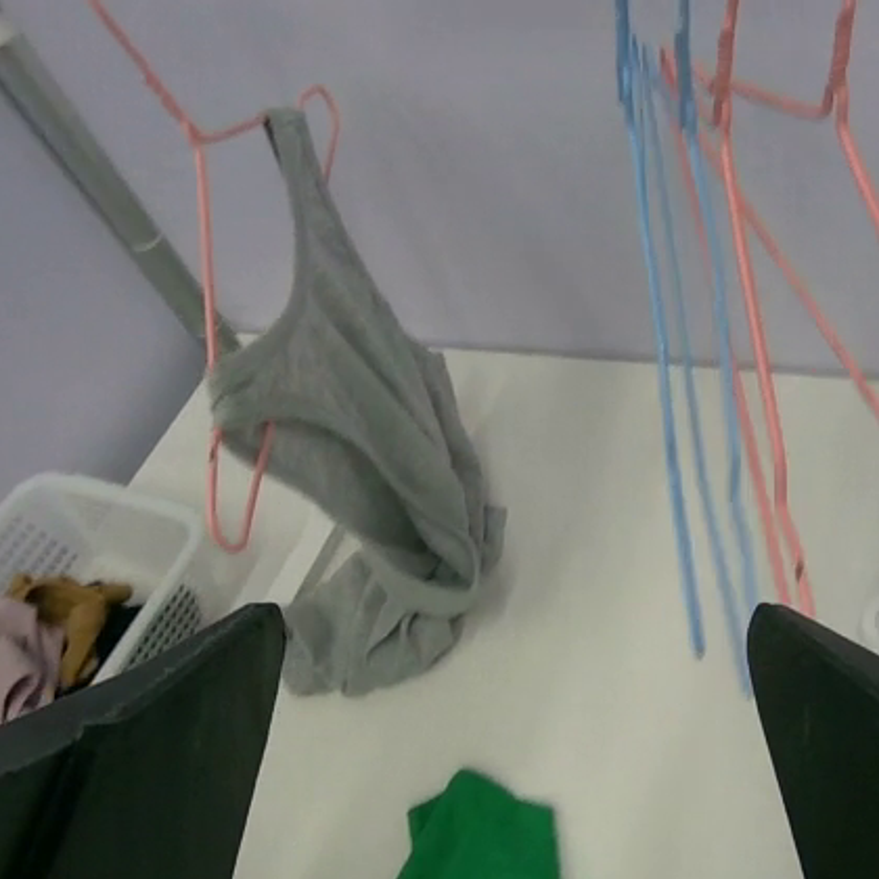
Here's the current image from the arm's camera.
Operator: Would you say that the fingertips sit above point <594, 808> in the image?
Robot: yes
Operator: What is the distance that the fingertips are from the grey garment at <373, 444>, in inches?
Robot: 18 in
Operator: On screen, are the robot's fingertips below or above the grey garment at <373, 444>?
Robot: below
